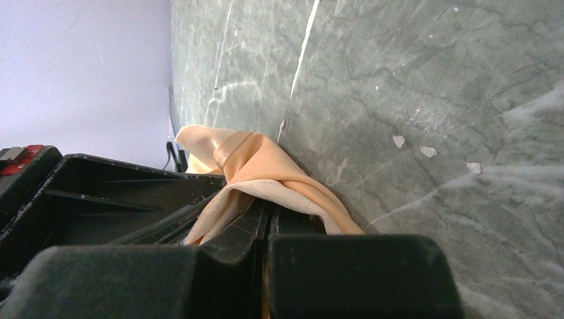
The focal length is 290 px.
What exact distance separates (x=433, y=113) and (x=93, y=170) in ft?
0.507

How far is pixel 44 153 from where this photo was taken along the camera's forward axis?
0.133 m

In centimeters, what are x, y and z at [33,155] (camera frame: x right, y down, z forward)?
(-11.6, -0.1, 13.1)

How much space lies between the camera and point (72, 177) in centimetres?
13.9

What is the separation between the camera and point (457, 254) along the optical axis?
0.253 feet

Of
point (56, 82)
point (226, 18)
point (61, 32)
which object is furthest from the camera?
point (56, 82)

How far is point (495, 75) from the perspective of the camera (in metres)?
0.064

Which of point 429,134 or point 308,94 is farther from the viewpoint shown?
point 308,94

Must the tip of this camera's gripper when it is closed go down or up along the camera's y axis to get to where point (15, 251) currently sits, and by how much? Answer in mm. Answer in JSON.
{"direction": "down", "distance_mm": 18}

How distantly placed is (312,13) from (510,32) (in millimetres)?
83

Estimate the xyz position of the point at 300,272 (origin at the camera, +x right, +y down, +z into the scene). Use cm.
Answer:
(0.1, 1.2, 3.1)

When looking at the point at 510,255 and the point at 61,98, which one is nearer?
the point at 510,255

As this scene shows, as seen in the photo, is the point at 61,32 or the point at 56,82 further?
the point at 56,82

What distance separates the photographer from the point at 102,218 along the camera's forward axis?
133 mm

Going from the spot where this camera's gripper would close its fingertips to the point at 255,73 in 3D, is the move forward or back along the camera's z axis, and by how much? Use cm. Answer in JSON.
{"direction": "forward", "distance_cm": 4.4}

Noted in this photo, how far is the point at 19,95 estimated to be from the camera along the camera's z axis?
22.51 inches

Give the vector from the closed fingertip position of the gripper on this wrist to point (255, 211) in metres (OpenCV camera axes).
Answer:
(-0.006, 0.001, -0.041)

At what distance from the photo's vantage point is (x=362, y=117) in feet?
0.344

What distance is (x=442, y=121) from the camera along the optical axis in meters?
0.077

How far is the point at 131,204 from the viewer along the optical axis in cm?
13.5

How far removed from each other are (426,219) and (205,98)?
312mm

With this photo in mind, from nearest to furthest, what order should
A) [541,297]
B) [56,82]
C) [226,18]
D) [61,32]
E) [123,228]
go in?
[541,297]
[123,228]
[226,18]
[61,32]
[56,82]

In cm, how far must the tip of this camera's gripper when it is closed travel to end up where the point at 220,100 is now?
16.5

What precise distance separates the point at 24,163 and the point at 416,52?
163 mm

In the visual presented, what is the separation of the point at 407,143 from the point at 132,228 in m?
0.120

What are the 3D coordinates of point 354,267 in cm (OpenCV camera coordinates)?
(0.7, 1.2, 3.1)

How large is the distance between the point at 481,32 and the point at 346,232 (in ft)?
0.241
